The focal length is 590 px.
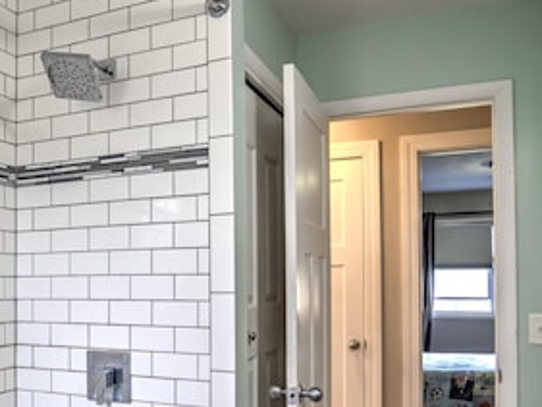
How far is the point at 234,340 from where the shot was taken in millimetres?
1698

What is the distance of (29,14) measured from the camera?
205cm

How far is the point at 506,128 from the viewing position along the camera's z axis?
2566mm

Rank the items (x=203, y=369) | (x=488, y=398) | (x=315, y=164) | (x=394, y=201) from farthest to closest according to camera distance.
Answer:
(x=488, y=398)
(x=394, y=201)
(x=315, y=164)
(x=203, y=369)

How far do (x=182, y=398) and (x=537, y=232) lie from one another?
1.54m

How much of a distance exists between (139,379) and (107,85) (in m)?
0.95

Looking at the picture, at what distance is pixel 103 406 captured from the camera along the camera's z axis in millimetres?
1799

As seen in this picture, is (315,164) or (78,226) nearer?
(78,226)

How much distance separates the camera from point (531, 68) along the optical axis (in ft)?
8.48

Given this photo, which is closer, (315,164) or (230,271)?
(230,271)

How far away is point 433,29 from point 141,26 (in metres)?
1.33

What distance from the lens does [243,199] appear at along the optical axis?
73.7 inches

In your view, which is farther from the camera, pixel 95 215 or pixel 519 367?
pixel 519 367

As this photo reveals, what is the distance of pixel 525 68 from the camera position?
2.59m

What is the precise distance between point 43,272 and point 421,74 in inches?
68.8

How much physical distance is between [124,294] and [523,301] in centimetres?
156

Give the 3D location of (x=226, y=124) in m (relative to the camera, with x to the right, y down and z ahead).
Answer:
(-0.14, -0.23, 1.79)

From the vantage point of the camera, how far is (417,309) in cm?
371

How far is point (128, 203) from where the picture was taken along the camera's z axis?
185 centimetres

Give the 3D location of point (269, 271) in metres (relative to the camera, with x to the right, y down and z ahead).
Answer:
(-0.02, 0.28, 2.47)

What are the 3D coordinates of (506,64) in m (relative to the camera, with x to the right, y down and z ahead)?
(0.89, -0.53, 2.61)

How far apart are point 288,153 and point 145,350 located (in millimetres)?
790

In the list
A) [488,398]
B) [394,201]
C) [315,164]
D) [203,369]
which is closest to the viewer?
[203,369]
